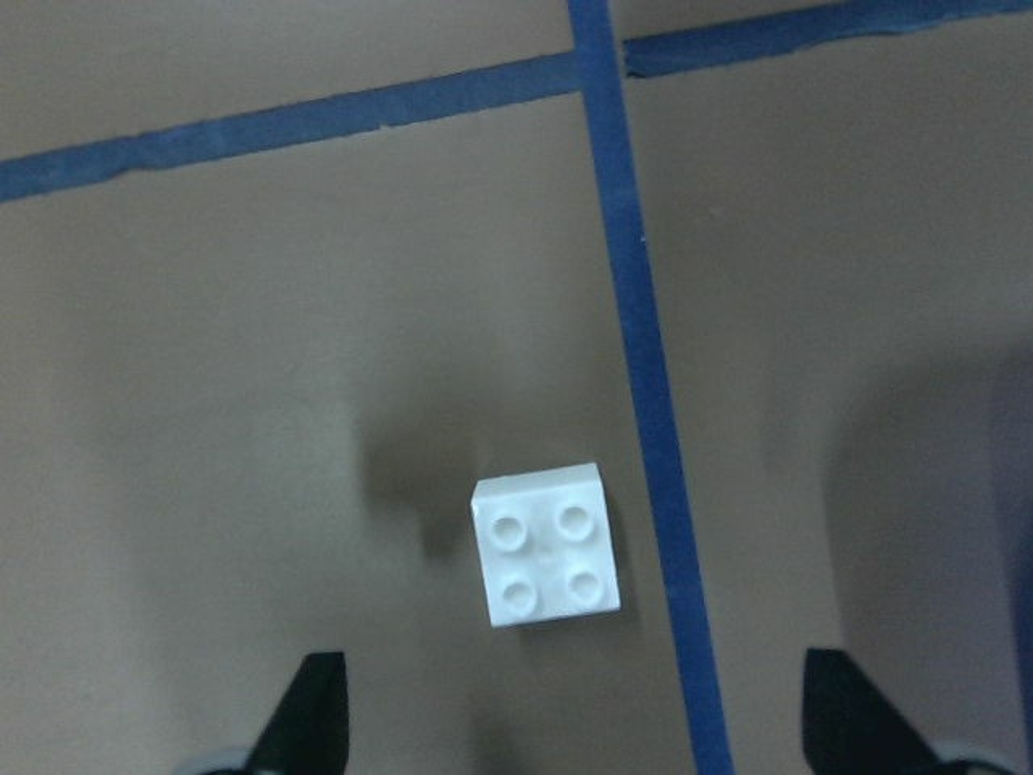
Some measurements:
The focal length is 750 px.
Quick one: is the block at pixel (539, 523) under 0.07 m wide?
yes
